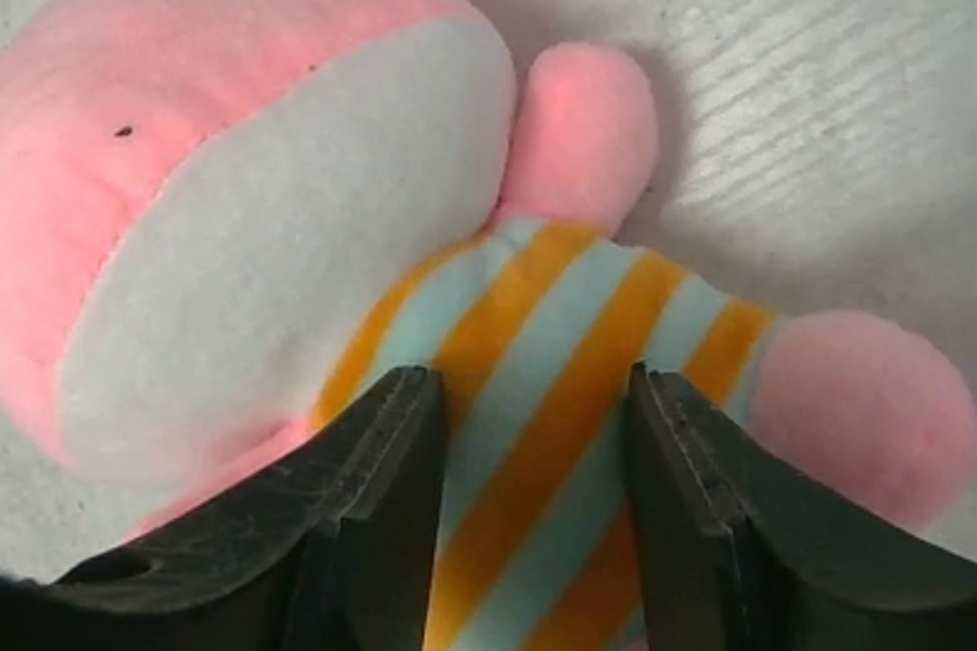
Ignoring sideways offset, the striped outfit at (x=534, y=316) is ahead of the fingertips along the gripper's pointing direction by 1 centimeter.
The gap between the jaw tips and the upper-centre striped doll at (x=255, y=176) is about 5 centimeters.
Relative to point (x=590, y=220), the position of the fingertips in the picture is lower.
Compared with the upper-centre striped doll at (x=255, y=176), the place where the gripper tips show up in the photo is lower.
